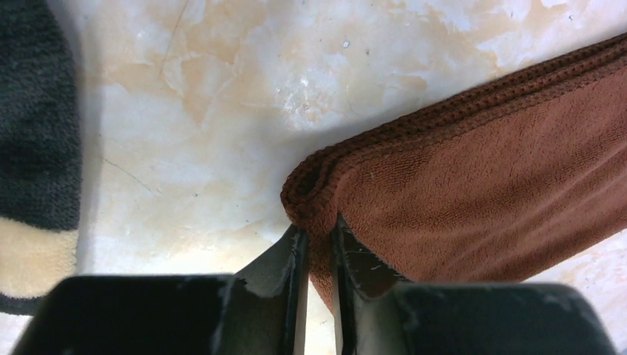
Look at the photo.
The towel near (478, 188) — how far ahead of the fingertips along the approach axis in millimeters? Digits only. 22
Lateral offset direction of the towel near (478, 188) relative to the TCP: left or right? right
